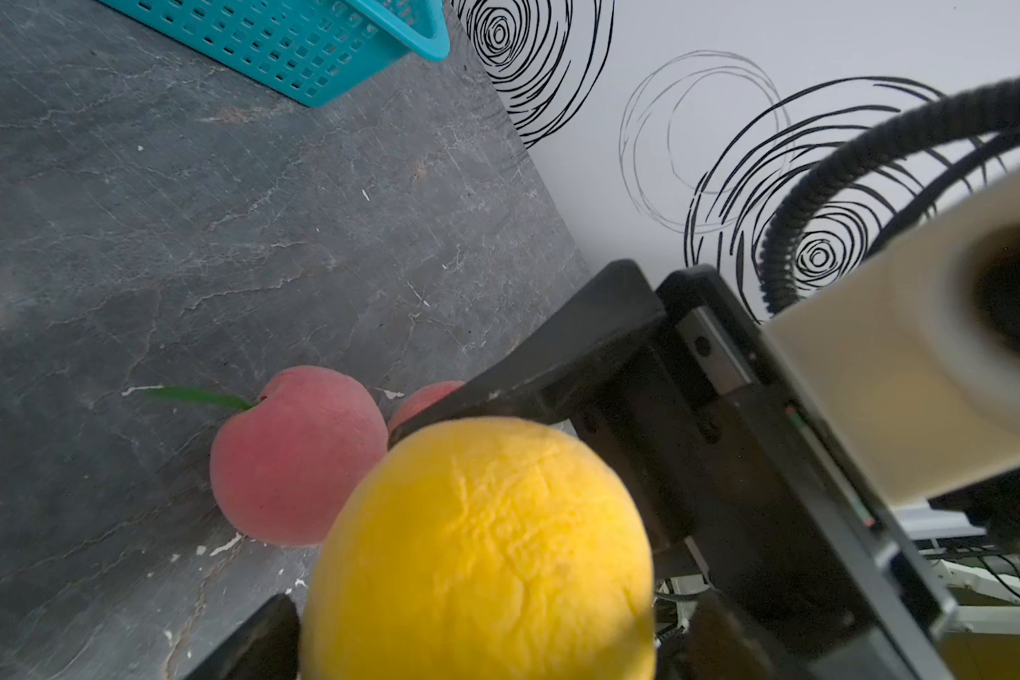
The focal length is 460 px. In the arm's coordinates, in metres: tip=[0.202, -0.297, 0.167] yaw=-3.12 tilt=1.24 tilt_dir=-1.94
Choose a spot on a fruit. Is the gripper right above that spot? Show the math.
Fruit: at (482, 591)
Where the gripper would land: (195, 648)
Offset right in the picture ~ -0.020 m (as if seen from straight overhead; perspective puts the point's pixel right of the landing spot)
Offset up in the picture ~ 0.000 m
Picture right, in the arm's axes = (cos(yaw), sin(yaw)) = (cos(-3.12), sin(-3.12)) = (-1.000, -0.022)
Picture up, in the arm's axes = (-sin(yaw), cos(yaw)) = (0.022, -1.000)
Move = offset right * picture right + offset up * picture up = -0.020 * (-1.000, -0.022) + 0.000 * (0.022, -1.000) = (0.020, 0.000) m
New position = tip + move = (0.202, -0.297) + (0.020, 0.000) = (0.222, -0.297) m
Distance to move = sqrt(0.020**2 + 0.000**2) = 0.02000 m
Lined up (within 0.02 m)? 0.02000 >= 0.02, so no
